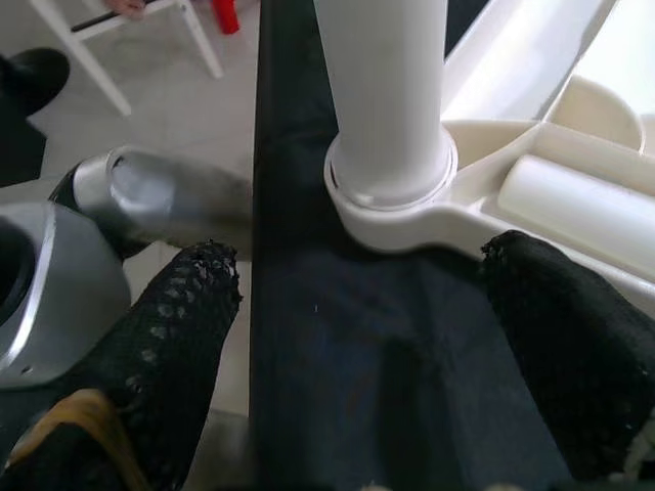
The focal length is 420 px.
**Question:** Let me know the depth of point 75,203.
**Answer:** 0.319 metres or so.

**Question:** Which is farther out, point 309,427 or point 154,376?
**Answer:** Point 309,427, by depth.

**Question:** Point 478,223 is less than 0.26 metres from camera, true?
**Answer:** Yes.

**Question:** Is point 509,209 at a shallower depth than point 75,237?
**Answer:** Yes.

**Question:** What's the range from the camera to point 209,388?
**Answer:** About 0.079 metres.

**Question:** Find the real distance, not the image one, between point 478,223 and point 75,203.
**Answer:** Approximately 0.297 metres.

